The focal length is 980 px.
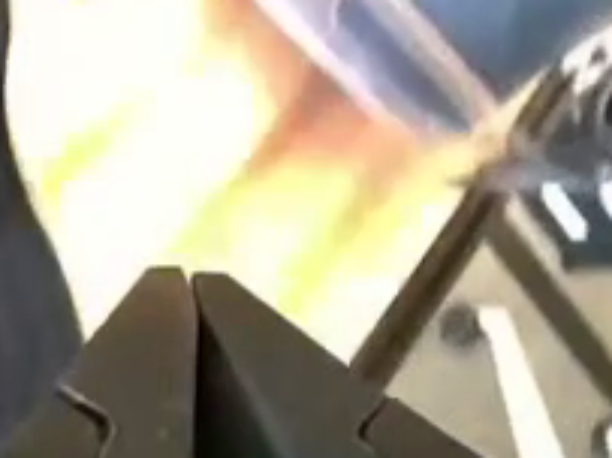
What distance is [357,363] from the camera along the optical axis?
430mm

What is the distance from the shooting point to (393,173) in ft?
1.487

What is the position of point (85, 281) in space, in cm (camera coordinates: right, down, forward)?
(-8.1, 1.9, 35.4)

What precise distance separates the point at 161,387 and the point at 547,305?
6.056ft

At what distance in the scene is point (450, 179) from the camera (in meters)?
0.473

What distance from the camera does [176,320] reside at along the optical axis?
0.090 meters

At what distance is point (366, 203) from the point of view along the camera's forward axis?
0.441 meters

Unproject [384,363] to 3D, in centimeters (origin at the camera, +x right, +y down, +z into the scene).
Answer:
(3.1, 5.7, 43.8)

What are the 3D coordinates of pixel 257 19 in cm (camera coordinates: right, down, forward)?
(-2.1, -8.9, 41.5)

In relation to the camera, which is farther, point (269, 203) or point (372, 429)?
point (269, 203)

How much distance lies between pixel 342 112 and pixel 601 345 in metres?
1.614

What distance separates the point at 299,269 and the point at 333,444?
0.345 m

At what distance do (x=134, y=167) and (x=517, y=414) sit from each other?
142.7 centimetres

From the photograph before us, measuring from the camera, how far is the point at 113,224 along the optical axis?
0.363 meters

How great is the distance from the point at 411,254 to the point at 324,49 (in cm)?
12.8

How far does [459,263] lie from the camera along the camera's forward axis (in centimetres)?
47.4

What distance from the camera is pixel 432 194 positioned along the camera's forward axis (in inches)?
18.35

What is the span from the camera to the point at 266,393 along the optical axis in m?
0.078

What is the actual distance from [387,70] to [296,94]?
76mm
